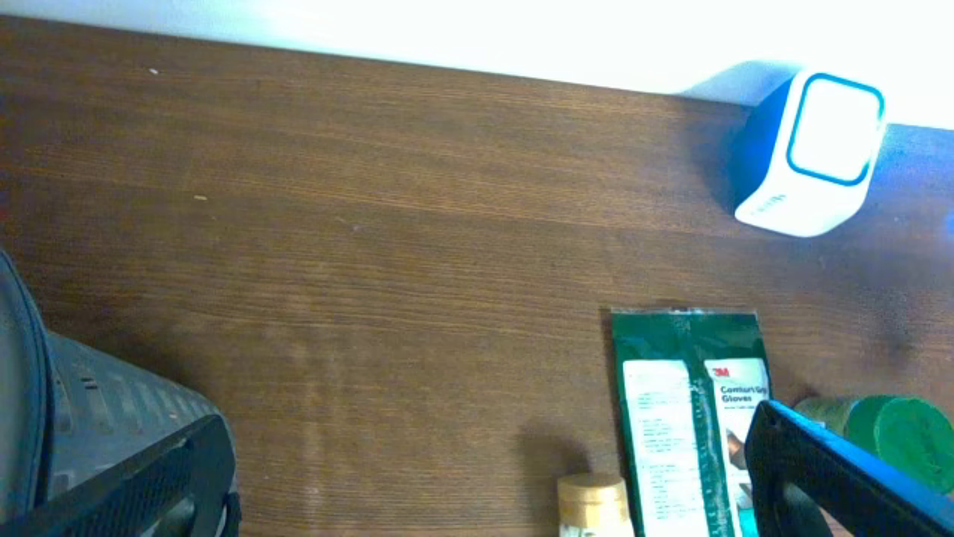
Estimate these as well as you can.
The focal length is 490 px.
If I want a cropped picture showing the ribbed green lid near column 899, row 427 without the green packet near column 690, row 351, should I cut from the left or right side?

left

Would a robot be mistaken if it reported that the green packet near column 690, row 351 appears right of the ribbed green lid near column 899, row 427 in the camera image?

yes

